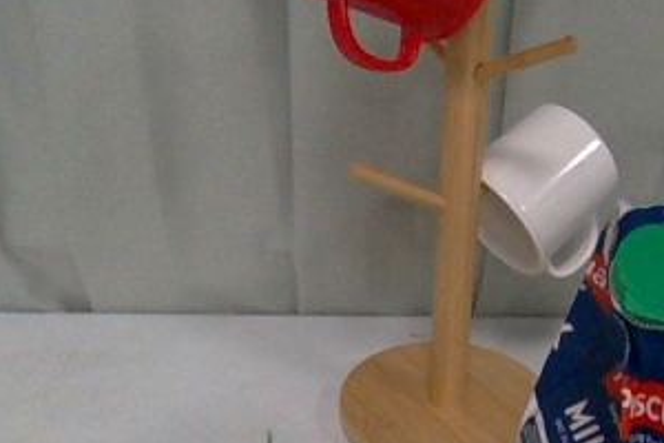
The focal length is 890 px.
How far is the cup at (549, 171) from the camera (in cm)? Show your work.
Real span ≈ 8.9 cm
Edge pixels: (544, 270), (553, 104)
Span in the image = √((553 − 544)² + (270 − 104)²) = 166 px
Depth = focal length × real span / span in the image = 890 × 8.9 / 166 = 47.7 cm
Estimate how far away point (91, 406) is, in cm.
53.3
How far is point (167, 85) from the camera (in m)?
0.508
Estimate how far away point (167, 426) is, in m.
0.520
